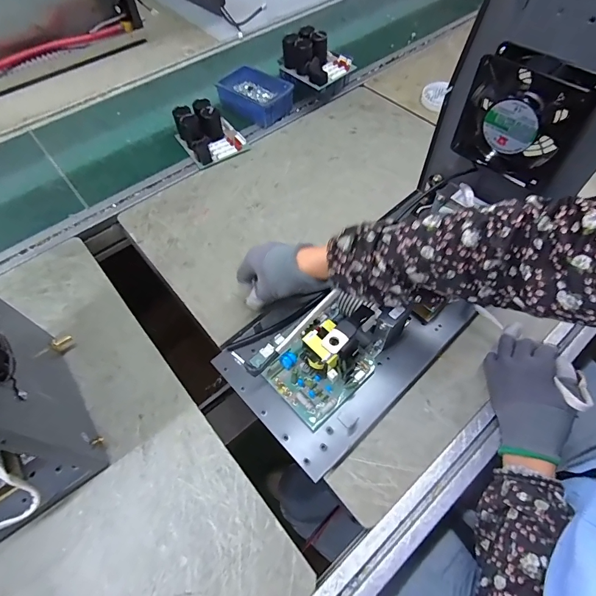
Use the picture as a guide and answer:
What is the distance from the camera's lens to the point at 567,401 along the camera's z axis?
388 millimetres

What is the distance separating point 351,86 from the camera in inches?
32.05

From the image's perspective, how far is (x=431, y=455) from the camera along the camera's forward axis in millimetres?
415

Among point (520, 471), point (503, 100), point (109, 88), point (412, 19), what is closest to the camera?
point (520, 471)

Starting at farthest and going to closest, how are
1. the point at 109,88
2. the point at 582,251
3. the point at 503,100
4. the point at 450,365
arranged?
the point at 109,88, the point at 450,365, the point at 503,100, the point at 582,251

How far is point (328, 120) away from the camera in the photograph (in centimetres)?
76.0

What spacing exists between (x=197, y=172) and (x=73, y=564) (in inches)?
23.31

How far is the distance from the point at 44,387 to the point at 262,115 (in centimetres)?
59.6

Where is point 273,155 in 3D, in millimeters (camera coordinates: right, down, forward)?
(-46, -273, 695)

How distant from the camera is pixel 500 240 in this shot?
12.55 inches

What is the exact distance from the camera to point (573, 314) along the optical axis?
0.30 m

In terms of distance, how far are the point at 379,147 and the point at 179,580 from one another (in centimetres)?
72.2

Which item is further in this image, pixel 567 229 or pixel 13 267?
pixel 13 267

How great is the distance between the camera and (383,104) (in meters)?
0.78

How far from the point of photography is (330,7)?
1.01 m

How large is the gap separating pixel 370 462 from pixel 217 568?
19.0 cm

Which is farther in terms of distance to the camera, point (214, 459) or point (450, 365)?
point (450, 365)

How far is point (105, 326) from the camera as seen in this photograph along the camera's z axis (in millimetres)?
516

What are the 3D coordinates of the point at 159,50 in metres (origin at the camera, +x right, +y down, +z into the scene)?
(-0.351, -0.629, 0.923)

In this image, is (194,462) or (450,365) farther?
(450,365)

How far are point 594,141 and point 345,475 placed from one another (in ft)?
1.52

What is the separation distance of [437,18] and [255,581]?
1.31m

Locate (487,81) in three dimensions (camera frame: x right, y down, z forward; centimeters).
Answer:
(21.3, -24.4, 41.0)
